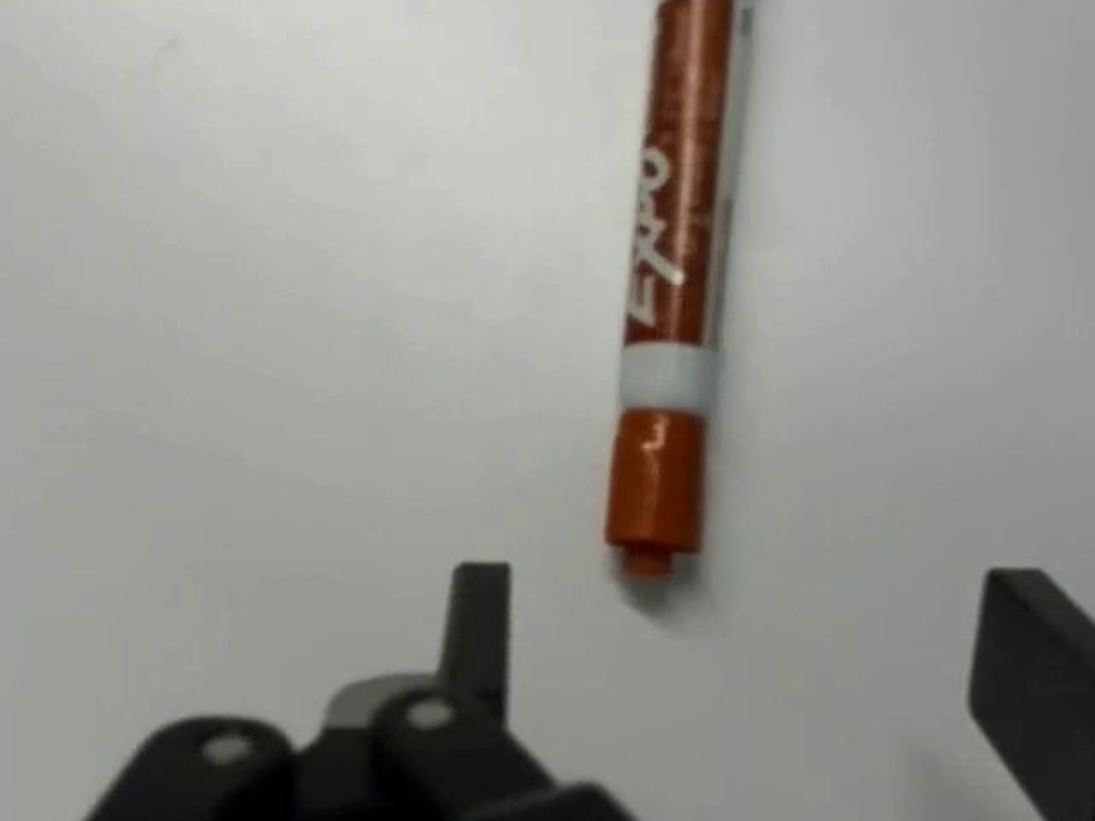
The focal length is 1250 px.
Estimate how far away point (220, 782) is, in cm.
10.9
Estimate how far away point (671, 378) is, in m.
0.211
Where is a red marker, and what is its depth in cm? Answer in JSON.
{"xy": [676, 215], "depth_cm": 21.4}
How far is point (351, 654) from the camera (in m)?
0.225
